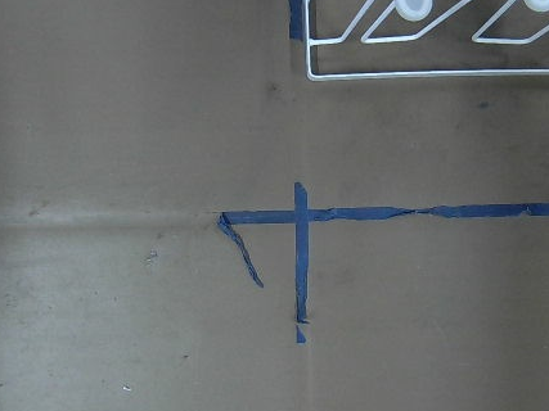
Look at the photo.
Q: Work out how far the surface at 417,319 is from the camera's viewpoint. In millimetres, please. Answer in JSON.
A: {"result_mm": 476}
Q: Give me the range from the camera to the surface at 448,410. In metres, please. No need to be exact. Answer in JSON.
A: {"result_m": 0.48}
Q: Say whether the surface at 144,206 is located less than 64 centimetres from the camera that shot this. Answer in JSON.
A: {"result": true}
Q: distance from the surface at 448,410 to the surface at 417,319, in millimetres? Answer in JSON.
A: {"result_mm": 81}
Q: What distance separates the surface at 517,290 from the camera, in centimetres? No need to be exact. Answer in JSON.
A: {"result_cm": 48}
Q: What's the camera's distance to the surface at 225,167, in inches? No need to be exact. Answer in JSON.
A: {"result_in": 18}
